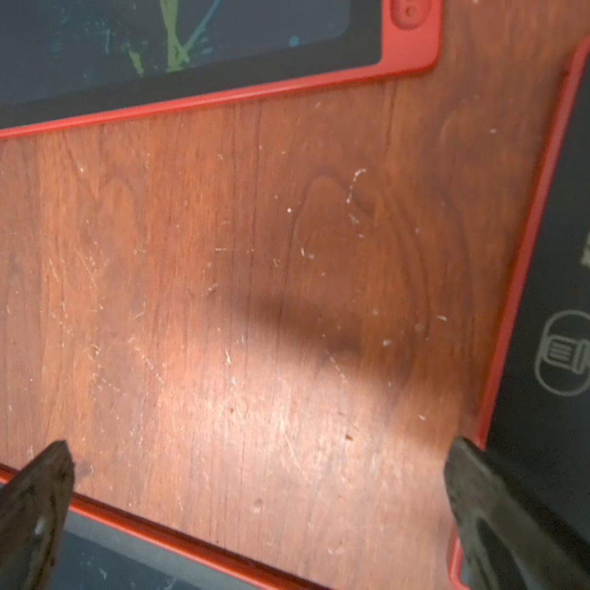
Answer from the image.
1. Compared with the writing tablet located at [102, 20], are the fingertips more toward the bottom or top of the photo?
bottom
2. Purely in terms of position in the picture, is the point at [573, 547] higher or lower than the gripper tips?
lower
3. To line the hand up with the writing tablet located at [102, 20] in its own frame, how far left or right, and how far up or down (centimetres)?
6.2 left, 9.7 up
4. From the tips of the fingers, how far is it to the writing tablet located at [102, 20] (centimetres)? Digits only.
15.2
